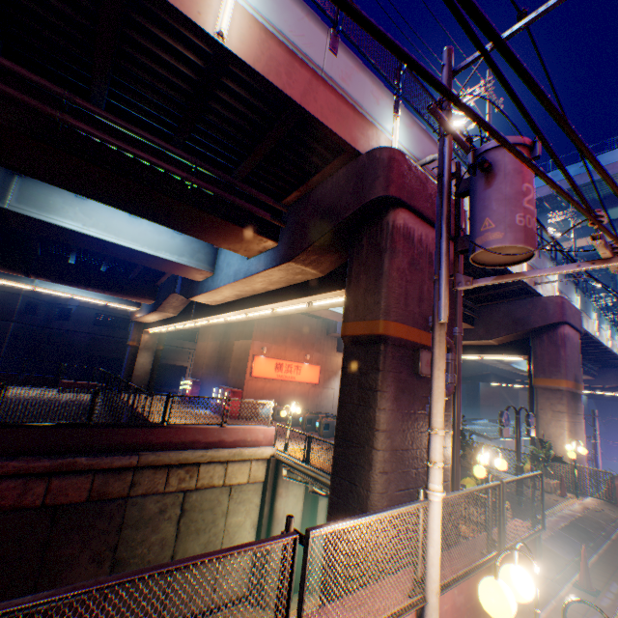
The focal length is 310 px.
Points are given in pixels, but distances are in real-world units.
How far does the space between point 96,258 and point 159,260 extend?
379 inches

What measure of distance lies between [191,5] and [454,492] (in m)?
8.99

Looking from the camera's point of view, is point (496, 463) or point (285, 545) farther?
point (496, 463)

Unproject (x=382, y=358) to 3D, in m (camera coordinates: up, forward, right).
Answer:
(-1.08, 6.70, 1.60)

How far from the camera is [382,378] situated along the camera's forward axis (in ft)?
21.7

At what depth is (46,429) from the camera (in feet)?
32.8

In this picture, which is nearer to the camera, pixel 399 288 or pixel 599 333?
pixel 399 288

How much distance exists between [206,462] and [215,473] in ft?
2.33

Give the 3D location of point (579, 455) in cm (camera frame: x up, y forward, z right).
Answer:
(-723, 1527, 1339)

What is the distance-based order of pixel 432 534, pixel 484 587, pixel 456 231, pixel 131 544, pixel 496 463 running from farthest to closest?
pixel 131 544 > pixel 496 463 > pixel 456 231 > pixel 432 534 > pixel 484 587

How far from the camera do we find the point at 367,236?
7.73m

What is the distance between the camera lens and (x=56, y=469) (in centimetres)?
977

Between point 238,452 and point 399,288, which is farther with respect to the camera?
point 238,452

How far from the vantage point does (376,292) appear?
7078mm

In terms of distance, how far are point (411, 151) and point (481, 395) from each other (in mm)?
58326

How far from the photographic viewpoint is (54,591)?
181cm

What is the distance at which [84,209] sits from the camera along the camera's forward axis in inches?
451

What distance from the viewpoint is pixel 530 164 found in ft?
6.62

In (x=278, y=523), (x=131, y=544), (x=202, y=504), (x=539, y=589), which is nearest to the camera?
(x=539, y=589)

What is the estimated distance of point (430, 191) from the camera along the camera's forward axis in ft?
26.7

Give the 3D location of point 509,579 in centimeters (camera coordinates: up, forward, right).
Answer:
(-254, 289, 188)

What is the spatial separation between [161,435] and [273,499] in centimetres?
596

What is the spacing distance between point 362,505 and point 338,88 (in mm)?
9393
